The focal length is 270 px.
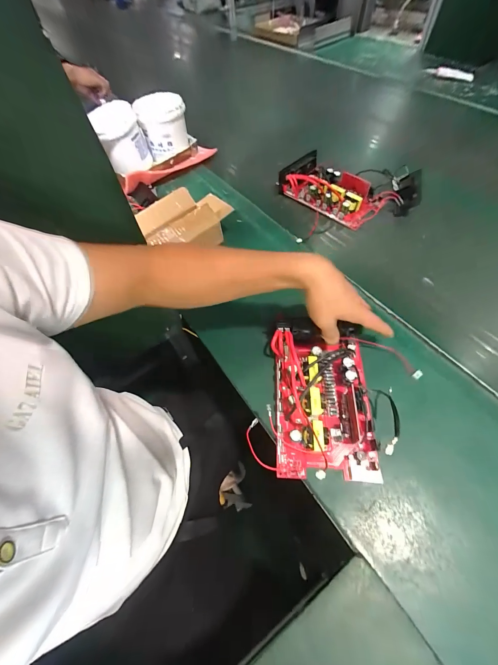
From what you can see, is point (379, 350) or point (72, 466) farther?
point (379, 350)

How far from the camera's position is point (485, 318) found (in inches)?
26.23

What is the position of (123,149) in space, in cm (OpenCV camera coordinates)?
(-31.0, -45.2, 67.6)

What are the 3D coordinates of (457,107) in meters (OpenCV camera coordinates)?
(0.672, -0.725, 0.881)

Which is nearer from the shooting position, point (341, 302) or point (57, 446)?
point (57, 446)

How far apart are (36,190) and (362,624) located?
0.62m

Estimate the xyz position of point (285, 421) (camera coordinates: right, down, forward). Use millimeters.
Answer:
(52, 125, 385)

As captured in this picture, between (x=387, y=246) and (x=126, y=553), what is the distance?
67.6cm

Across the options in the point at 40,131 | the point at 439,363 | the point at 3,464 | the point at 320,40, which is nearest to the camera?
the point at 3,464

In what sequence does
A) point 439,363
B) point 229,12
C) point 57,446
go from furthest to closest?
point 229,12 > point 439,363 > point 57,446

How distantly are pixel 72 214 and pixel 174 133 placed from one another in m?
0.47

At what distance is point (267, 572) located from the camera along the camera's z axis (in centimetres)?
41.6

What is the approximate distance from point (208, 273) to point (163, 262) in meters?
0.06

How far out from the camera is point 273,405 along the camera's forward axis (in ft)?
1.32

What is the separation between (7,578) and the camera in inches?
7.35

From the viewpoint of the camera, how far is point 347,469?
0.35 metres

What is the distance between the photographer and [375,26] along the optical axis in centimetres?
133.1

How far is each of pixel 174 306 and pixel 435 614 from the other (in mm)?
478

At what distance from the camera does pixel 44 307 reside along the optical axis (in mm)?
228

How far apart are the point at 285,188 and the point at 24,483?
0.69 meters

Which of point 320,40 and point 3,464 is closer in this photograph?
point 3,464

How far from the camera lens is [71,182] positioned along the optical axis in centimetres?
34.8

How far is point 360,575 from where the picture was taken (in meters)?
0.30
